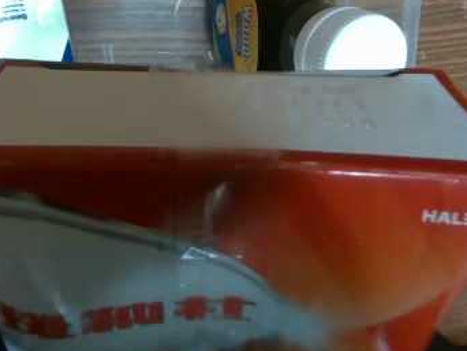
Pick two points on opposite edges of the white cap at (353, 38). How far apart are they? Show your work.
Actual span: about 3.2 cm
Endpoints: (298, 38), (404, 38)
Span in the image = 404 - 298 = 106 px
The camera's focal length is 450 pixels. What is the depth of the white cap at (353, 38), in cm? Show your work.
Distance = focal length * actual span / span in the image = 450 * 3.2 / 106 = 13.6 cm
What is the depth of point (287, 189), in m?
0.048
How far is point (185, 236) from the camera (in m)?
0.051
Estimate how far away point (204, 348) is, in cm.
6.2
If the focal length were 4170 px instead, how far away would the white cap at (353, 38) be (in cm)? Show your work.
Distance = focal length * actual span / span in the image = 4170 * 3.2 / 106 = 125.9 cm
